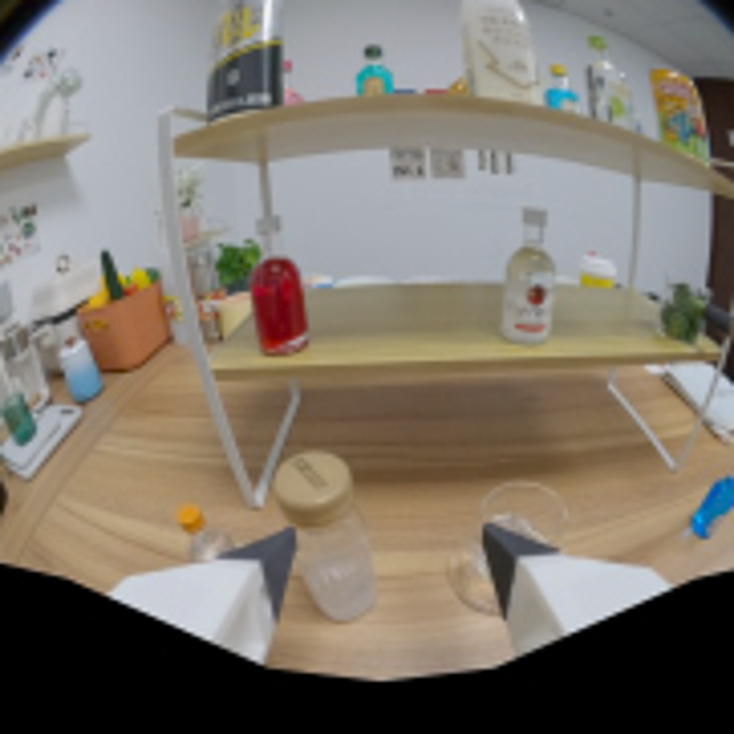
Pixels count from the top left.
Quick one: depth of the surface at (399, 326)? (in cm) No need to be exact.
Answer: 29 cm
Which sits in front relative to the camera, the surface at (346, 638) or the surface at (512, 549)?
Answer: the surface at (512, 549)
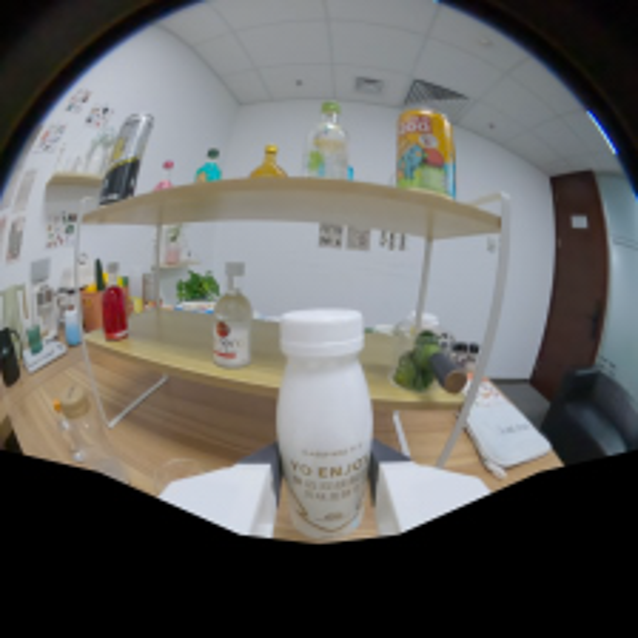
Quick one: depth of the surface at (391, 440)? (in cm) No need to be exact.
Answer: 36 cm
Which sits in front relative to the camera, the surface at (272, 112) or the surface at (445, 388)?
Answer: the surface at (445, 388)
